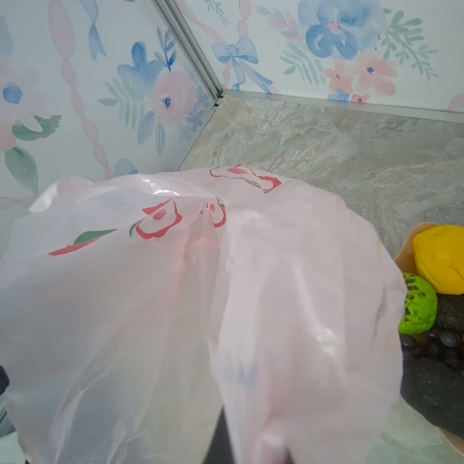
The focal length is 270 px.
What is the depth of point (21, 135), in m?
0.50
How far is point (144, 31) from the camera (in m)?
0.62
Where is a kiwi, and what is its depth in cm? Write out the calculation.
Pixel: (419, 302)
Opposite edges: (417, 333), (421, 278)
Size in the image = sqrt((421 - 417)^2 + (333 - 278)^2) = 55 px
Real size ≈ 6.0 cm
Depth = focal length * real size / size in the image = 270 * 6.0 / 55 = 29.5 cm
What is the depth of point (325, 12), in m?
0.47
